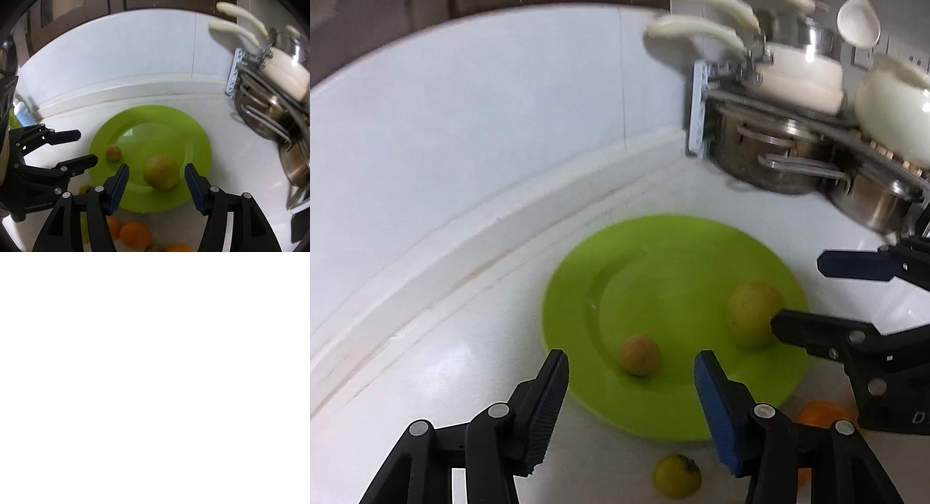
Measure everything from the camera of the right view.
Q1. What's the distance from my viewpoint to the dark calyx near 689,463?
A1. 4.9 in

Q2. What's the distance from my viewpoint to the small round tan fruit near 640,355?
A2. 6.9 in

Q3. What's the distance from my viewpoint to the white counter near 416,368?
A3. 7.6 in

Q4. What's the distance from my viewpoint to the round lime-green plastic plate near 672,256?
A4. 10.7 in

Q5. What's the distance from my viewpoint to the surface at 673,372?
A5. 7.3 in

Q6. What's the distance from my viewpoint to the surface at 605,178?
A6. 14.0 in

Q7. If I'm looking through this camera, how far away is the surface at 556,342?
A7. 7.6 in

Q8. Work out how far the surface at 651,110 is from the camera's viewpoint.
A8. 14.8 in

